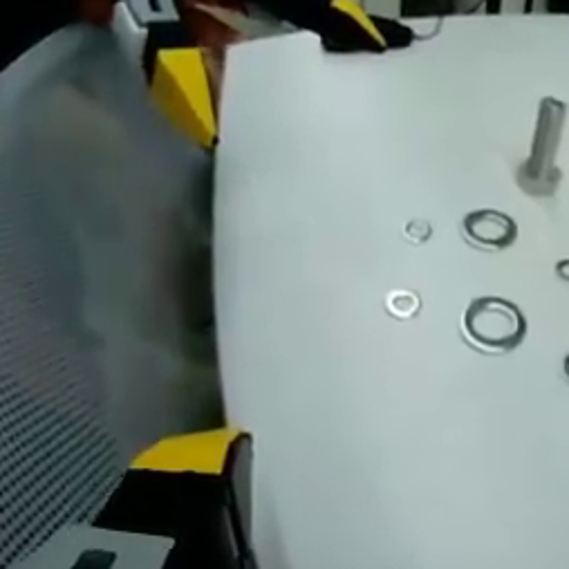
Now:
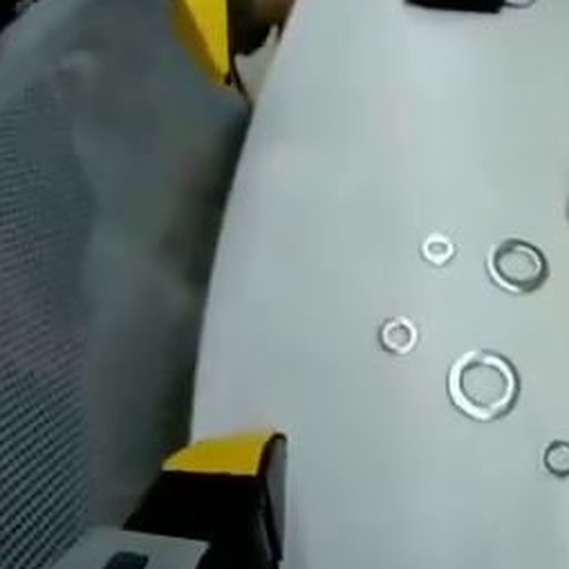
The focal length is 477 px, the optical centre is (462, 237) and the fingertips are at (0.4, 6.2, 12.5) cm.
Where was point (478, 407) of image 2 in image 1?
[492, 344]
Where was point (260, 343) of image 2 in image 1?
[279, 334]
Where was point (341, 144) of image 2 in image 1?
[303, 170]
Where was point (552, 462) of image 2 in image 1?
out of view
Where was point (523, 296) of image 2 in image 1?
[500, 251]
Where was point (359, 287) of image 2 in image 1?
[356, 274]
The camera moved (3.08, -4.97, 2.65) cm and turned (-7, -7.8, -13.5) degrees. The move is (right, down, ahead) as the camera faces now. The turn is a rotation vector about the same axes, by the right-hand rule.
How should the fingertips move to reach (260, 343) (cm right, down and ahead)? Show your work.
Match in image 1: (279, 334)
Lens distortion: significant, but it mostly cancels in the depth
With the camera's turn undone = (279, 334) rotated by (7, 7.8, 13.5) degrees = (342, 237)
Disparity in y = 237 − 343 = -106 px
Pixels from centre = 237 − 237 = 0 px
Depth = (focal length × move down − pixels from centre × move ahead) ÷ disparity = (477 × (-4.97) − 0 × 2.65) ÷ (-106) = (-2370.69 − 0) ÷ (-106) = -2370.69 ÷ (-106) = 22.4 cm
Right of the camera ≈ -10.3 cm
Down from the camera ≈ 5.5 cm
From the fingertips = (right, down, depth) − fingertips = (-10.3, 5.5, 22.4) − (0.4, 6.2, 12.5) = (-10.7, -0.7, 9.9) cm
Between the fingers? no
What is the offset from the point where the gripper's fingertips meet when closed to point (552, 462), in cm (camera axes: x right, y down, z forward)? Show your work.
Match in image 1: out of view, so can't triangulate
Depth by eye ≈ 20.2 cm
Right of the camera ≈ 4.2 cm
Down from the camera ≈ 10.5 cm
From the fingertips = (right, down, depth) − fingertips = (4.2, 10.5, 20.2) − (0.4, 6.2, 12.5) = (3.8, 4.3, 7.7) cm
Between the fingers? no
